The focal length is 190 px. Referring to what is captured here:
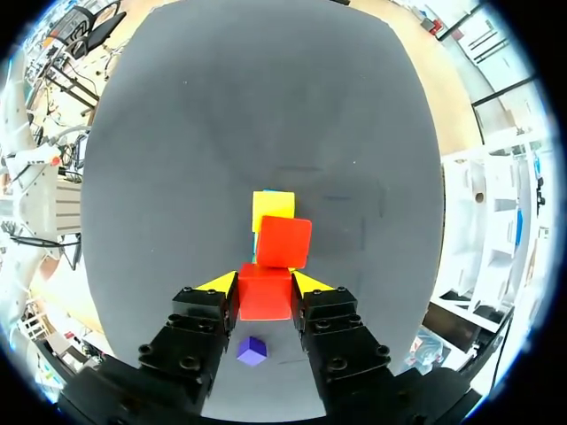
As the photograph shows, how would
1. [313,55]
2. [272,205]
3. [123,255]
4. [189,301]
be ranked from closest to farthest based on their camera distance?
[189,301]
[272,205]
[123,255]
[313,55]

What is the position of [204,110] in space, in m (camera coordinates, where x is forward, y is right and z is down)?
(0.217, -0.091, -0.130)

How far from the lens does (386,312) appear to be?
0.236 meters

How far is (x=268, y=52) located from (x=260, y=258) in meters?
0.298

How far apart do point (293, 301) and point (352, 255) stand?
0.170 meters

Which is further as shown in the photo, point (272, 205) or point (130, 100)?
point (130, 100)

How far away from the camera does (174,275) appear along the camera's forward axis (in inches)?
8.39

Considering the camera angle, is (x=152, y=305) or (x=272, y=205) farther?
(x=152, y=305)

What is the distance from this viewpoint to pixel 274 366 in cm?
22.2

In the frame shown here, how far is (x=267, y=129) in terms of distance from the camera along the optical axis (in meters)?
0.223

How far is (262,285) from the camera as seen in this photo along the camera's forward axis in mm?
97

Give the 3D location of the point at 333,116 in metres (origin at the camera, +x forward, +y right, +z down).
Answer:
(0.229, 0.086, -0.125)

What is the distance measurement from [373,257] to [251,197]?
189mm

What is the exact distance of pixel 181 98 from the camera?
0.215m

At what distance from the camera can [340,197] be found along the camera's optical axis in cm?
23.0

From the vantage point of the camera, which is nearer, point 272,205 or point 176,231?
point 272,205

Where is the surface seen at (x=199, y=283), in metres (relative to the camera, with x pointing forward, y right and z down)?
(0.216, -0.093, 0.100)

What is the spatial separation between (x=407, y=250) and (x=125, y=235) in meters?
0.430

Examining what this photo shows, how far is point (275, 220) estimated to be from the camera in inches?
4.16

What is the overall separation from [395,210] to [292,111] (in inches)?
8.07

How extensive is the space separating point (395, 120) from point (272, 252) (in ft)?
0.972

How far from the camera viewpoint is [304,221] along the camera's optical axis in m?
0.107

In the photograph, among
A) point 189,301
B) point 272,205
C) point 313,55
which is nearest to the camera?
point 189,301
